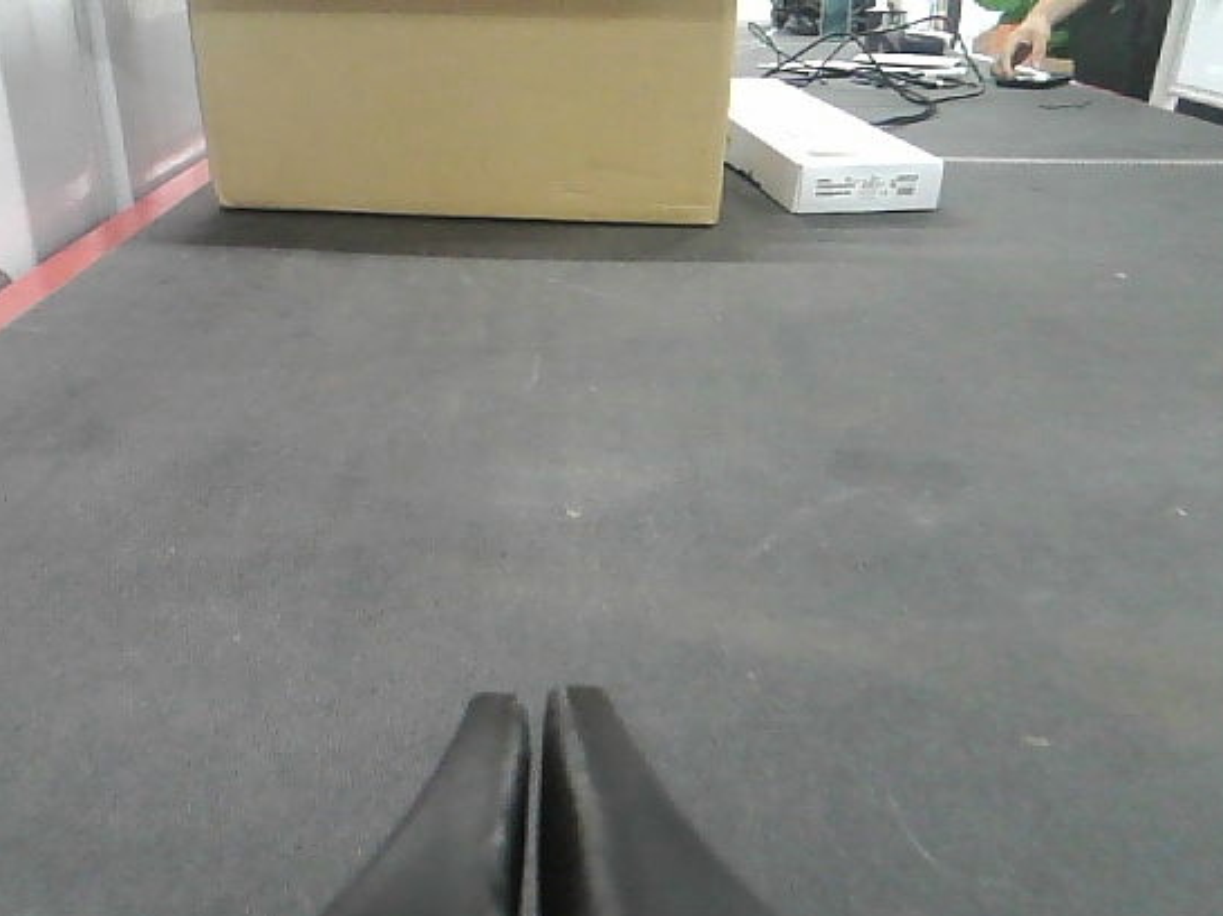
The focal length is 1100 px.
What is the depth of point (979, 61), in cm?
214.1
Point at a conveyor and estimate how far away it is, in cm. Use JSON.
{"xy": [861, 558], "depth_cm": 47.2}
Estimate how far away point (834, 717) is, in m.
0.38
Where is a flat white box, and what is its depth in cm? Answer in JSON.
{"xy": [834, 164], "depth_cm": 102.2}
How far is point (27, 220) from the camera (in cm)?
91.4
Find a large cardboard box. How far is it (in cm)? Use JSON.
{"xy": [464, 110], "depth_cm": 95.7}
